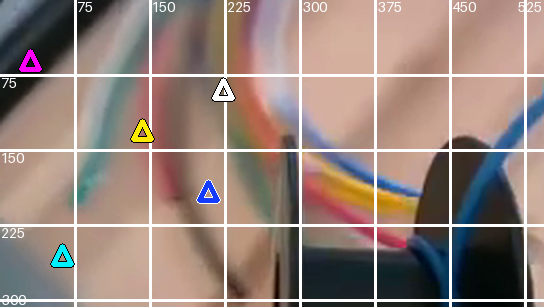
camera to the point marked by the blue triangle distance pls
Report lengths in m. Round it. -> 0.29 meters.
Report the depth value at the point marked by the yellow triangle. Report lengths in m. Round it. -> 0.31 meters.
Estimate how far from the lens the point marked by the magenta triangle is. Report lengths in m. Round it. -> 0.33 meters.
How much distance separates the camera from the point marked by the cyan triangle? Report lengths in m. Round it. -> 0.28 meters.
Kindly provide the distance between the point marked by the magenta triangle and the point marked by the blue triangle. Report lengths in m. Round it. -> 0.12 meters.
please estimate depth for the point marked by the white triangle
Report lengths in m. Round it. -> 0.31 meters.
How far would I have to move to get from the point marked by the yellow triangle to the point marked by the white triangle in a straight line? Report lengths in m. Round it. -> 0.04 meters.
